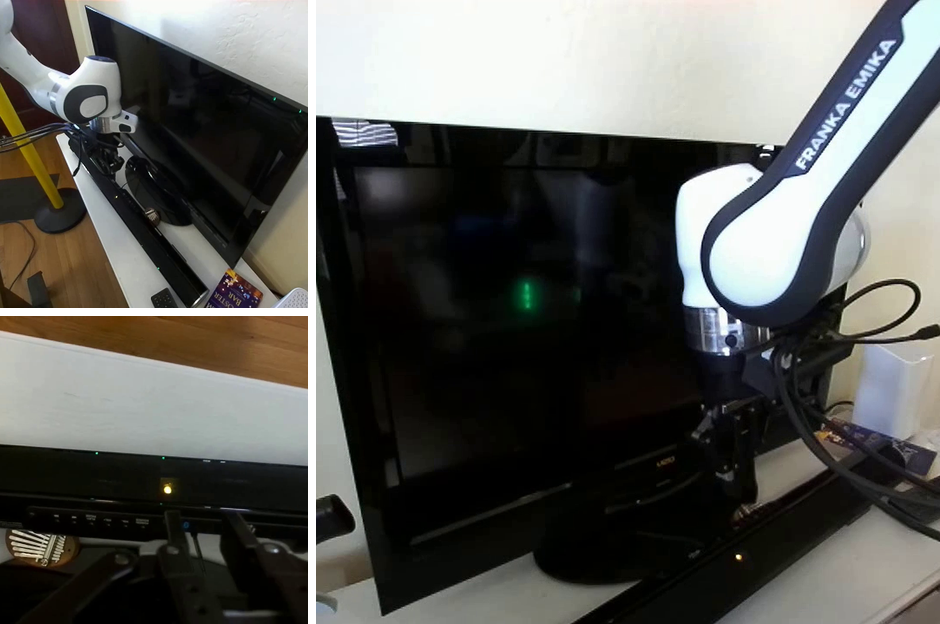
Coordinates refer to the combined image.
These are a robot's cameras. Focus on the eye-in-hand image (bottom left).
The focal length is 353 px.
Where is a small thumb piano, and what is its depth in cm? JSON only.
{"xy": [41, 548], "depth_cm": 33.1}
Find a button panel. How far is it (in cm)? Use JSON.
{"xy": [98, 520], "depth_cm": 26.5}
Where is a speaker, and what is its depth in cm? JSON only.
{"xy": [12, 466], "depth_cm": 28.6}
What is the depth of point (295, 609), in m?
0.088
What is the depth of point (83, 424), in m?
0.338
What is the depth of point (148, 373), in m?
0.326
